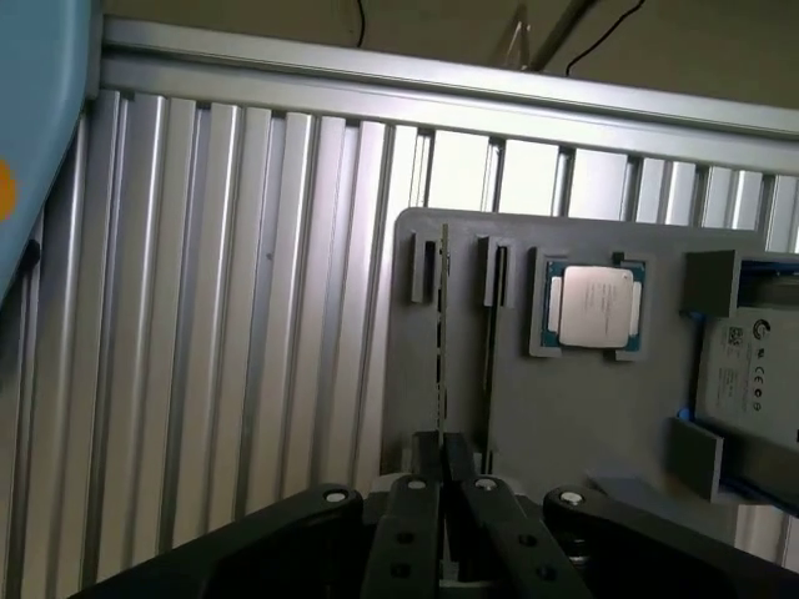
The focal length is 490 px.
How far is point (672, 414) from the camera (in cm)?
27.2
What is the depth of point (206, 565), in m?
0.077
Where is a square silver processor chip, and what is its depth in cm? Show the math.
Location: (594, 311)
Endpoints: (595, 347), (597, 267)
Size in the image = sqrt((597 - 595)**2 + (347 - 267)**2) = 80 px
Real size ~ 4.1 cm
Distance from the camera = focal length * real size / size in the image = 490 * 4.1 / 80 = 25.1 cm
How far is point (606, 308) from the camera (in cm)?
25.4
